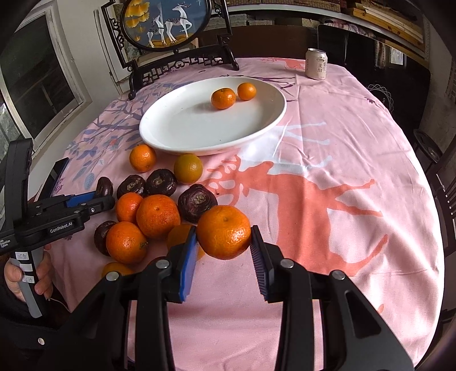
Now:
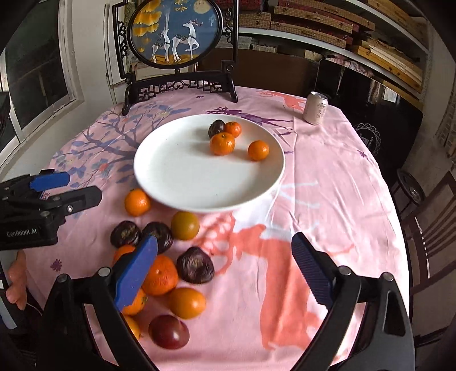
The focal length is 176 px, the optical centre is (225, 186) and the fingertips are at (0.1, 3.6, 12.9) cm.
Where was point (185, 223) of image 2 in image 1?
[186, 163]
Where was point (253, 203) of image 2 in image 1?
[259, 143]
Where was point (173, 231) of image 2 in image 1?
[176, 174]
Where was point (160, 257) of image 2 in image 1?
[159, 195]
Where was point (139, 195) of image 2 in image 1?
[143, 149]
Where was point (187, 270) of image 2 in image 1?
[188, 207]
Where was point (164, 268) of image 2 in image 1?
[162, 205]
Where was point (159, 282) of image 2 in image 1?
[156, 219]
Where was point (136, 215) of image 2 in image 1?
[142, 170]
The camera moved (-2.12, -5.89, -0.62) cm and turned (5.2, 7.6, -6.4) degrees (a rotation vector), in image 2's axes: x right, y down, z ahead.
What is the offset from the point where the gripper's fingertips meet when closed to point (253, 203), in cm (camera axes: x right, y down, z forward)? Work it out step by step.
Same point in image 1: (259, 143)
Lens distortion: small
Corrected for the turn = (259, 143) rotated by (-5.2, -7.6, 6.4) degrees = (238, 163)
Shift in y = 163 - 203 = -40 px
Pixels from centre = 163 - 186 = -23 px
Depth = (focal length * move down - pixels from centre * move ahead) / shift = (176 * (-5.89) - (-23) * (-0.62)) / (-40) = (-1036.64 - 14.26) / (-40) = -1050.9 / (-40) = 26.3 cm
Right of the camera = (x - centre x) * depth / focal length = (253 - 225) * 26.3 / 176 = 4.2 cm
Down from the camera = (y - centre y) * depth / focal length = (203 - 186) * 26.3 / 176 = 2.5 cm
From the fingertips = (right, down, depth) - fingertips = (4.2, 2.5, 26.3) - (0.1, 3.6, 12.9) = (4.1, -1.1, 13.4) cm
Between the fingers? no
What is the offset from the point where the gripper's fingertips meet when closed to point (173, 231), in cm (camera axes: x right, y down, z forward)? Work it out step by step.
Same point in image 1: (176, 174)
Lens distortion: too large to triangulate
Depth: about 20.0 cm
Right of the camera: about -6.3 cm
Down from the camera: about 5.4 cm
From the fingertips = (right, down, depth) - fingertips = (-6.3, 5.4, 20.0) - (0.1, 3.6, 12.9) = (-6.4, 1.8, 7.1) cm
Between the fingers? no
